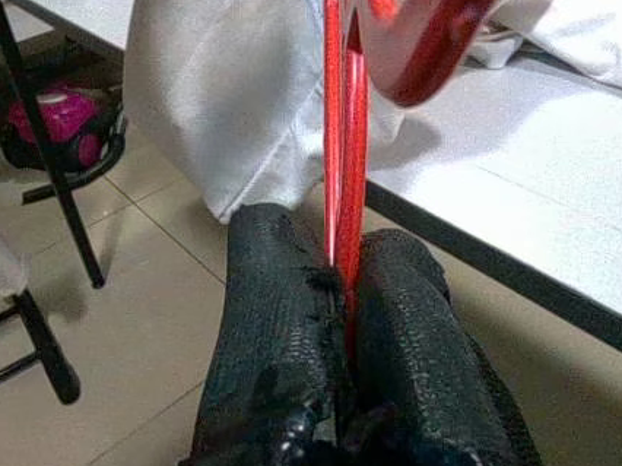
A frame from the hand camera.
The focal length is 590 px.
The estimated distance from the surface at (267, 301) to the surface at (574, 276) is 19 cm.
The distance from the camera to the surface at (501, 425) is 6 cm.
Relative to the camera, the surface at (235, 233) sits at a depth of 8 cm.
Of the surface at (231, 145) and the surface at (332, 310), the camera is closer to the surface at (332, 310).
Of the surface at (158, 53) and the surface at (267, 301), the more remote from the camera is the surface at (158, 53).
